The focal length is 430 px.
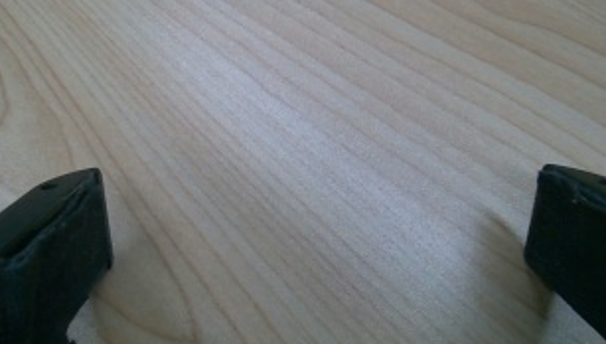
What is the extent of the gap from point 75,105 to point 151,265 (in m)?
0.049

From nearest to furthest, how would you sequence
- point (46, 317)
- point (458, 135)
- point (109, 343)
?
1. point (46, 317)
2. point (109, 343)
3. point (458, 135)

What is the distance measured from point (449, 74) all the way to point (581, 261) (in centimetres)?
6.1

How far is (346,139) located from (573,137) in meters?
0.058

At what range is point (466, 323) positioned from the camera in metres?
0.093

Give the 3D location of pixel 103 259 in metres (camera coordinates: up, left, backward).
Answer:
(-0.018, 0.041, -0.087)

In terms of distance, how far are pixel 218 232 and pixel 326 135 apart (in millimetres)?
36

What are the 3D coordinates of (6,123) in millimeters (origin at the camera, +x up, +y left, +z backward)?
(13, 77, -106)

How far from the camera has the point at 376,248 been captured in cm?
9.9

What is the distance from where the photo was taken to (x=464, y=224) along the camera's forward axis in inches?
4.02

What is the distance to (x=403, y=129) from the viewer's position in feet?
0.366

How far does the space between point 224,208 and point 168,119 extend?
0.029 m

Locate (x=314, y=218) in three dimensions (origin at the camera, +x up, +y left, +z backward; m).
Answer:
(-0.011, -0.003, -0.101)

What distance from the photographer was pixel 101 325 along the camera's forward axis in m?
0.089

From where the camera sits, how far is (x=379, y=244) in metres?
0.099

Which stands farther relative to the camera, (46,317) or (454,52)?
(454,52)

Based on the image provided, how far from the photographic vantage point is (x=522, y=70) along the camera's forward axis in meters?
0.121

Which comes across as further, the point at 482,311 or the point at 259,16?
the point at 259,16

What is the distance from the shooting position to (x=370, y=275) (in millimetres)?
96

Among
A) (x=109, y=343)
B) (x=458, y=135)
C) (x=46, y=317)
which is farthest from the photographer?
(x=458, y=135)

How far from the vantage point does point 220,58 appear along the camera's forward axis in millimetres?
118
